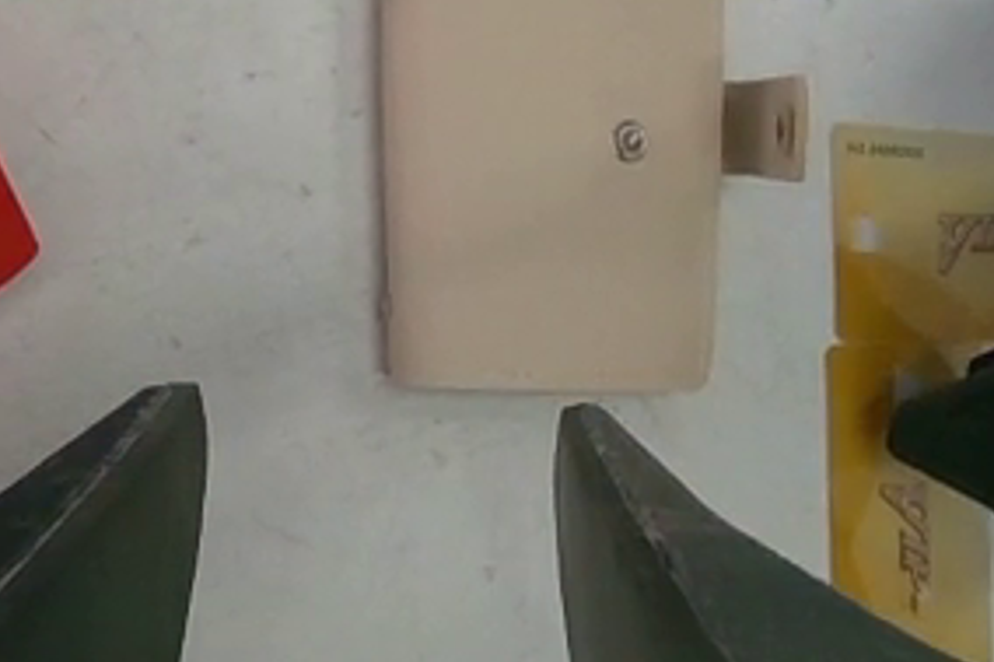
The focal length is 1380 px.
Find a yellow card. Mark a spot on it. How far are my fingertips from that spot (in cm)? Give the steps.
Where the fingertips would meet: at (373, 430), depth ≈ 14.9 cm
Yellow card: at (953, 222), depth ≈ 35.2 cm
Ahead = object depth − fingertip depth = 35.2 − 14.9 = 20.3 cm
Right of the fingertips ≈ 14.2 cm
Down from the fingertips ≈ -3.0 cm
Total distance = √(ahead² + right² + down²) = √(20.3² + 14.2² + (-3.0)²) = 25.0 cm
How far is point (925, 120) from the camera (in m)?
0.35
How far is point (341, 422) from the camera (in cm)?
27.6
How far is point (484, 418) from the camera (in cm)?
29.1
